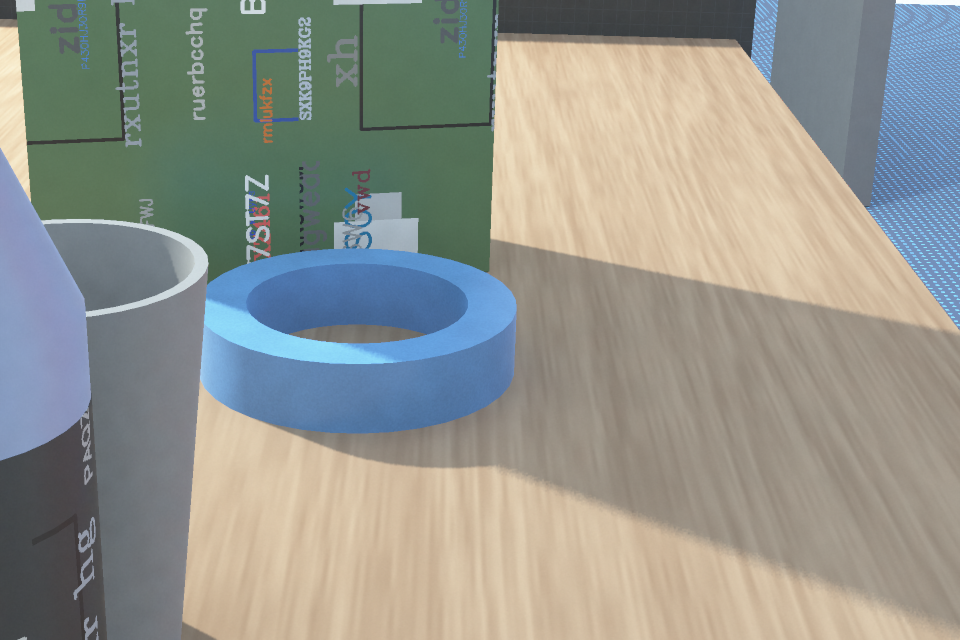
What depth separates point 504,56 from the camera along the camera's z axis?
1.028 m

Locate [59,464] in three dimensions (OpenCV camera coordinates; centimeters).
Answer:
(-7.2, 2.5, 27.4)

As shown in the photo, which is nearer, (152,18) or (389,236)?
(152,18)

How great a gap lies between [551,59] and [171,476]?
70.0 centimetres

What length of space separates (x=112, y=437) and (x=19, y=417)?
83 mm

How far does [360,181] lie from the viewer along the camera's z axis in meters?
0.624

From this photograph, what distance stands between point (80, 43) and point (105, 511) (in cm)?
27.0

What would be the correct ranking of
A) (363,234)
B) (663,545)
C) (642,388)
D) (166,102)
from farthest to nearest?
1. (363,234)
2. (166,102)
3. (642,388)
4. (663,545)

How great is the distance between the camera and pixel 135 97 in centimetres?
58.9

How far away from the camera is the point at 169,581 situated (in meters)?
0.377

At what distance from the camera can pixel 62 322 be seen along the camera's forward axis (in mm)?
270

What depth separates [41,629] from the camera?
0.917 ft

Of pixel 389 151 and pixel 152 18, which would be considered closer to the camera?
pixel 152 18

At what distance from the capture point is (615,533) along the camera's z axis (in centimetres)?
45.6

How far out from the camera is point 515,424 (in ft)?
1.709

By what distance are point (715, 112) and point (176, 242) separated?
580 mm

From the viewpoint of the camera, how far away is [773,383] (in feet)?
1.831

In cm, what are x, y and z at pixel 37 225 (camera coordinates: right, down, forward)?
(-7.5, -1.6, 27.3)

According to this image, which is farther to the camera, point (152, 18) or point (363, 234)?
point (363, 234)

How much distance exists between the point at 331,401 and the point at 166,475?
0.482 feet

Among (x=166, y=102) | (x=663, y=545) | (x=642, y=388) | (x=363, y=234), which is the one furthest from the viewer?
(x=363, y=234)

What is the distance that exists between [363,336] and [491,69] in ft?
0.387

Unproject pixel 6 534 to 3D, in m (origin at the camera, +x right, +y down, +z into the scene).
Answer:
(-0.079, 0.036, 0.268)
